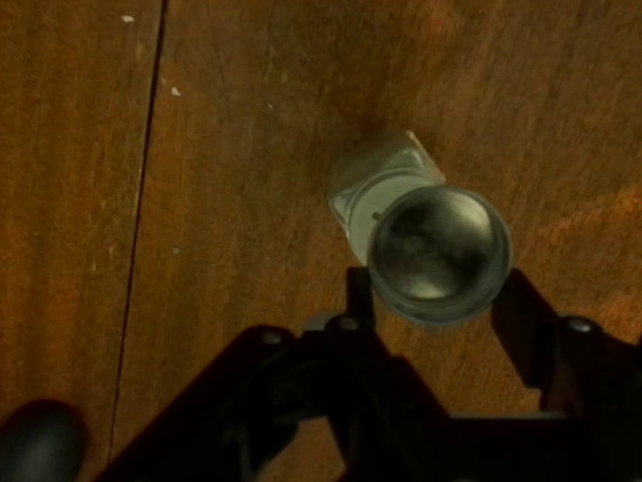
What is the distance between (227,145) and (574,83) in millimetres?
184

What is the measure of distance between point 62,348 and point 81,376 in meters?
0.022

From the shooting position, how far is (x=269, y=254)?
0.295m

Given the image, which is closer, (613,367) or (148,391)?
(613,367)

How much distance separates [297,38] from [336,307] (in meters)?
0.151

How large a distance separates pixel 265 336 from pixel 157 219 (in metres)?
0.194

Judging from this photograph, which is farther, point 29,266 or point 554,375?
point 29,266

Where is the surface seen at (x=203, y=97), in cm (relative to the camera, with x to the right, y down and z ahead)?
(-6.1, -7.5, 26.8)

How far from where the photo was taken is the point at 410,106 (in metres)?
0.266

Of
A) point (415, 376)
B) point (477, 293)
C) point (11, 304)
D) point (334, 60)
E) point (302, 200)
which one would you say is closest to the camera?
point (415, 376)

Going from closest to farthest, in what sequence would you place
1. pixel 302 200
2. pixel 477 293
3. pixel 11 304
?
pixel 477 293, pixel 302 200, pixel 11 304

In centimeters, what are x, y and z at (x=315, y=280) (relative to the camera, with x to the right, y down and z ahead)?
(-0.3, 2.3, 30.0)

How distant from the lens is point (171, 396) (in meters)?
0.330

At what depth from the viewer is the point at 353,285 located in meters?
0.150

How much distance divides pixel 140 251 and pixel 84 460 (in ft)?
0.503

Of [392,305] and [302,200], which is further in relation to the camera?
[302,200]

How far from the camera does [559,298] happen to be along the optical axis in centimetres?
29.8

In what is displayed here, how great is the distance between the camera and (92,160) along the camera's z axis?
0.923 feet

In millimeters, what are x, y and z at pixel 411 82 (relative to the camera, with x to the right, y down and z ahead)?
(47, -82, 262)

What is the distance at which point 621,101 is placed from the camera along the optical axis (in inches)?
10.28

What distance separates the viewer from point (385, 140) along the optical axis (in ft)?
0.800

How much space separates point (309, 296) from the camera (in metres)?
0.303

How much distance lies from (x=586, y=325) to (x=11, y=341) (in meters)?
0.326
